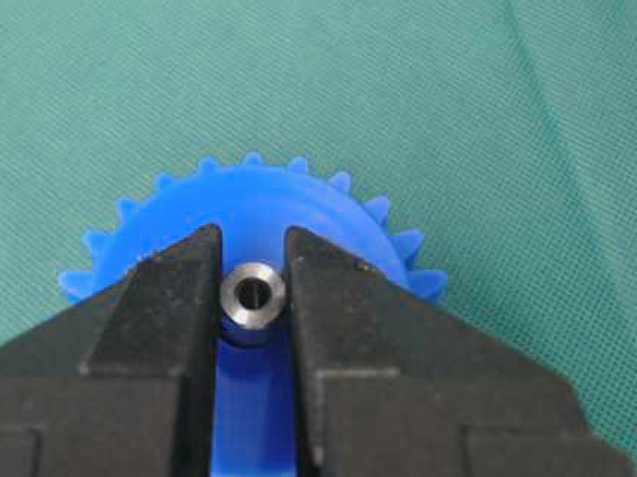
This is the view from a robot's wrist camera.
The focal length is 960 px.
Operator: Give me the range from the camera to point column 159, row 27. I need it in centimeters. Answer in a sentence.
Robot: Relative to the camera, point column 159, row 27 sits at a depth of 25.0 cm.
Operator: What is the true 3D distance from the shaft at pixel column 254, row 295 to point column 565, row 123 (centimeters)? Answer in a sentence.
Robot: The straight-line distance between the shaft at pixel column 254, row 295 and point column 565, row 123 is 12.4 cm.
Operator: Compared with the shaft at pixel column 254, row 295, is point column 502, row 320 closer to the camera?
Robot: nope
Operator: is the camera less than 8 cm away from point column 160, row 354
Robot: nope
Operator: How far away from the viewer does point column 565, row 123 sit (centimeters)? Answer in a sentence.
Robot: Point column 565, row 123 lies at roughly 24.1 cm from the camera.
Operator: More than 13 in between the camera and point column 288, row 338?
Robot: nope
